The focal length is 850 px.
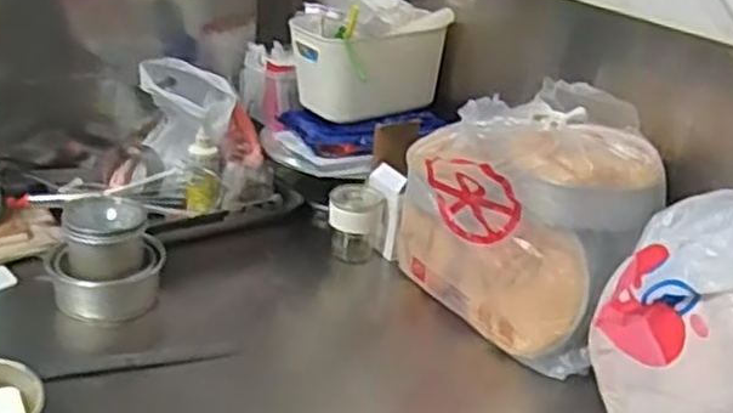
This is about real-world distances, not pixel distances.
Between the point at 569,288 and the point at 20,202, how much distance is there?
2.820 feet

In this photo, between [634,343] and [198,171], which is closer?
[634,343]

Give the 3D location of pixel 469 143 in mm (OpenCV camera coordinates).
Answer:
(140, -85, 1155)

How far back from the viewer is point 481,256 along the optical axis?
1181mm

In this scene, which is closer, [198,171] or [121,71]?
[198,171]

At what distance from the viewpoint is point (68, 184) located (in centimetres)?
140.9

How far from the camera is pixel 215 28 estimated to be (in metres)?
1.657

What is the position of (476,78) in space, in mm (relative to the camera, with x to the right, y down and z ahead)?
(197, -229, 1514)

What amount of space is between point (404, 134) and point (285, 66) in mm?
253

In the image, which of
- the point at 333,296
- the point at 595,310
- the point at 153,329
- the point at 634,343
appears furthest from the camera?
the point at 333,296

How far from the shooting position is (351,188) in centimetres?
136.4

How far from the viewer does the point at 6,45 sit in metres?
1.596

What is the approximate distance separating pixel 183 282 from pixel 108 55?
453mm

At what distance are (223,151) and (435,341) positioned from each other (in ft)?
1.594

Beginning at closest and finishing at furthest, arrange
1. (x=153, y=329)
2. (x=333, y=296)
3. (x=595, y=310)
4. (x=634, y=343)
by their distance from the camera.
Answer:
(x=634, y=343) → (x=595, y=310) → (x=153, y=329) → (x=333, y=296)

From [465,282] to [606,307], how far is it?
0.239 meters

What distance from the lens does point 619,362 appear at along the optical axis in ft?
3.312

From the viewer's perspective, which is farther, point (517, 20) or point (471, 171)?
point (517, 20)

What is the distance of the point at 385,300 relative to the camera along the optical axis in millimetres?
1426

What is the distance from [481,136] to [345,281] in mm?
420

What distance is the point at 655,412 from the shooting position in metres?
0.959

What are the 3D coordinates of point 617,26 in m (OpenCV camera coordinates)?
(0.448, -0.322, 1.510)

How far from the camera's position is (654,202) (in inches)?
42.33
